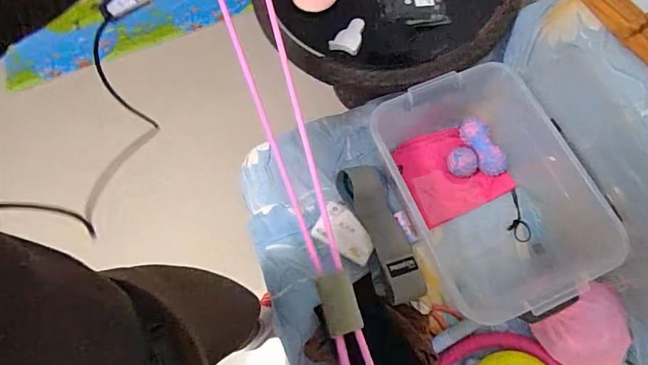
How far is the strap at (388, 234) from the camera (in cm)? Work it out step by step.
Endpoints: (355, 167), (418, 301)
Real size ~ 33.6 cm
Size in the image = sqrt((418 - 355)**2 + (301 - 167)**2) = 148 px
Focal length ~ 430 px
Distance = focal length * real size / size in the image = 430 * 33.6 / 148 = 97.6 cm
